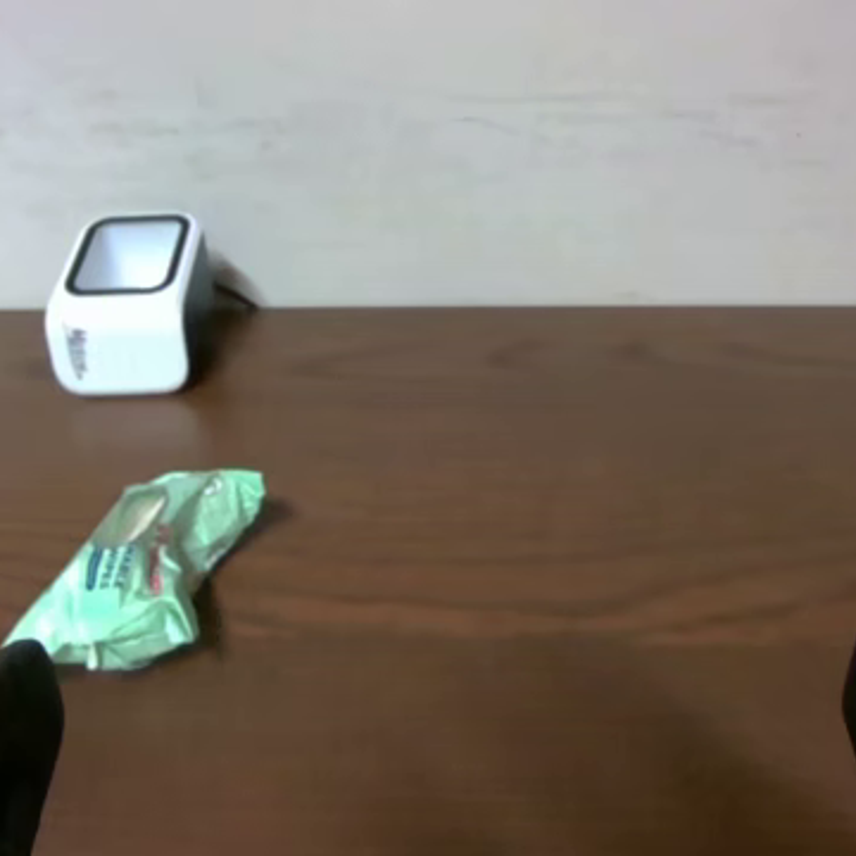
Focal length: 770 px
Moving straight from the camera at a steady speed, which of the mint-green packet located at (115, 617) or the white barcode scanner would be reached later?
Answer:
the white barcode scanner
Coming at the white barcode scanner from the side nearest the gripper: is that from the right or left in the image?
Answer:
right
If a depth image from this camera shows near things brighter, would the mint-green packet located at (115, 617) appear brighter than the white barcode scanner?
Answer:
yes
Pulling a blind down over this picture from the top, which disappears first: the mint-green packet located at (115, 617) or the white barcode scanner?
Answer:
the white barcode scanner
